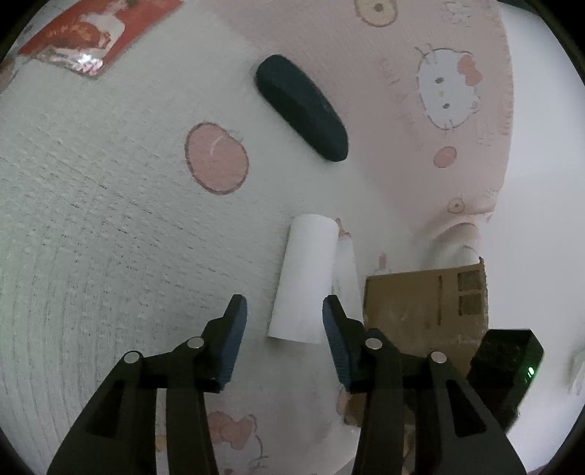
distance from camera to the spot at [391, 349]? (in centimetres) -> 7.2
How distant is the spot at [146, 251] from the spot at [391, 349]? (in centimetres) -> 12.2
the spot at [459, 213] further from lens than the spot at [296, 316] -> yep
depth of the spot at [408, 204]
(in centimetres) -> 49.1
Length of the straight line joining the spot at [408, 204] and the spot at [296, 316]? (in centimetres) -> 46.5
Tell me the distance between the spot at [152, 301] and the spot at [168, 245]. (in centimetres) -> 3.2
